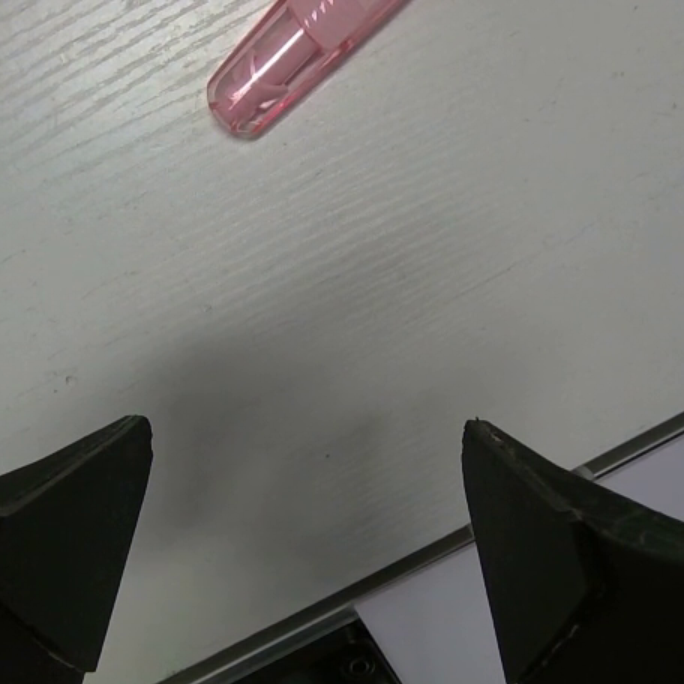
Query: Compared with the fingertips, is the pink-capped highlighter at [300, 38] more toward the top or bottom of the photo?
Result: The pink-capped highlighter at [300, 38] is closer to the top edge than the fingertips.
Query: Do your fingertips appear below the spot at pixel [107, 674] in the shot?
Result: No.
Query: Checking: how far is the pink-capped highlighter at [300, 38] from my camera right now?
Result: The pink-capped highlighter at [300, 38] sits about 17.5 cm away.
